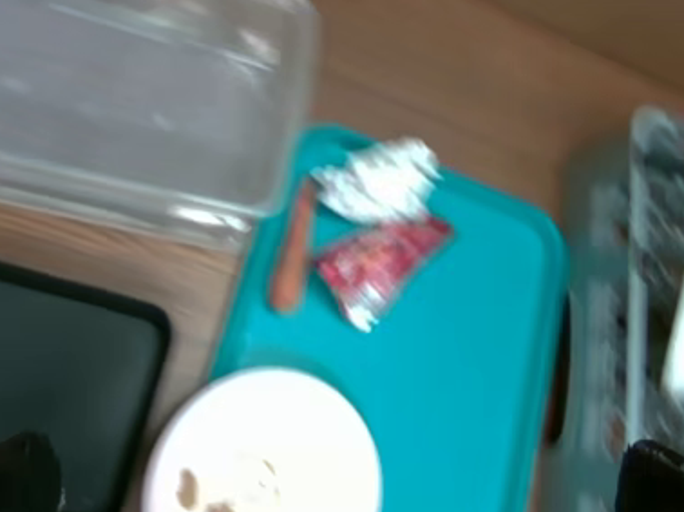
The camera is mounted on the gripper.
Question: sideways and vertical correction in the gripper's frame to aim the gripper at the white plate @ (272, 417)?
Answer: Move the gripper 0.055 metres to the left and 0.253 metres down.

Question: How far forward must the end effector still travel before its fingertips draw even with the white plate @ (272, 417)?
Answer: About 0.298 metres.

